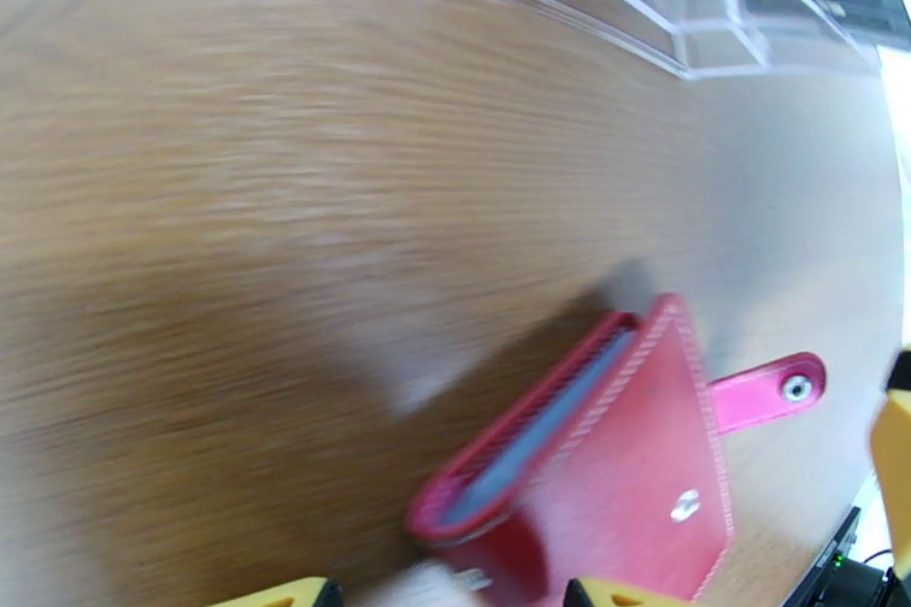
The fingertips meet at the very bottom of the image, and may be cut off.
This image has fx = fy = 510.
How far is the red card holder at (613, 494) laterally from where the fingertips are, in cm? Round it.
Approximately 3cm right.

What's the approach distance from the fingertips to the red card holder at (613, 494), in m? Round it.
Close to 0.02m.

